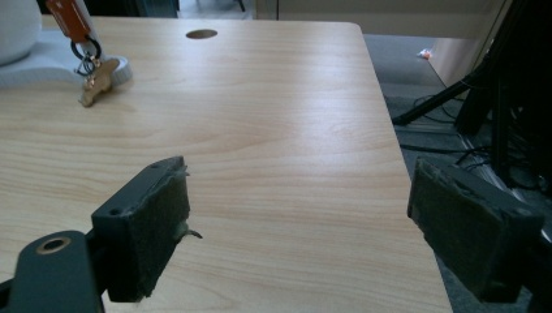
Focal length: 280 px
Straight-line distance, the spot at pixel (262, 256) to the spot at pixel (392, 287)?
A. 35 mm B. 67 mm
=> B
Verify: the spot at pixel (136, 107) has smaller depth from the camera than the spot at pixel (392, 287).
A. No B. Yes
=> A
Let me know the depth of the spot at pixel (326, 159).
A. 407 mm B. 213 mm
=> B
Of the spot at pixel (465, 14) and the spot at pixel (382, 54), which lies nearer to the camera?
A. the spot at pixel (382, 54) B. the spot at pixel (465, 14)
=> B
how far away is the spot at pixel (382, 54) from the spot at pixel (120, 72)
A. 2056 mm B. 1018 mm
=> A
